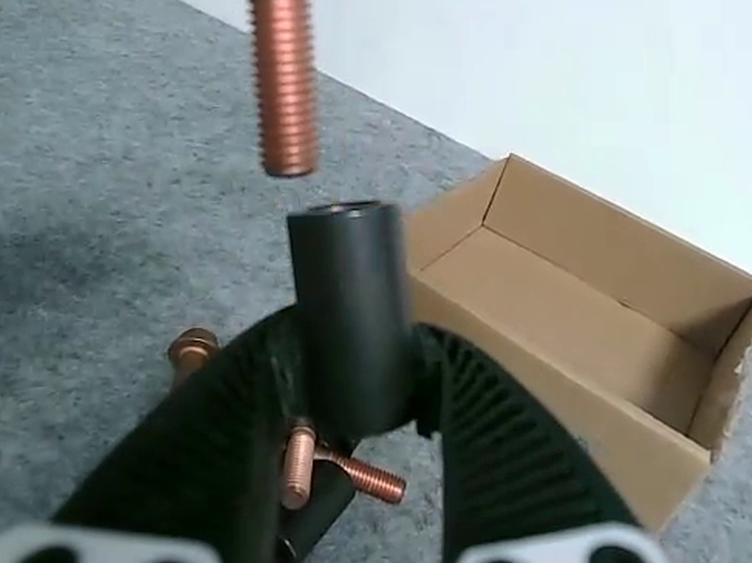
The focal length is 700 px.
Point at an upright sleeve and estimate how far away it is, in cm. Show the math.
Pixel: (347, 307)
Edge pixels: (301, 327), (407, 316)
Size in the image = √((407 - 301)² + (327 - 316)²) = 107 px
Physical size ≈ 1.8 cm
Depth = focal length · physical size / size in the image = 700 · 1.8 / 107 = 11.8 cm
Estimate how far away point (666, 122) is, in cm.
44.7
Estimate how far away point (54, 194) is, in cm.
35.1
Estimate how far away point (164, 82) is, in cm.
48.8
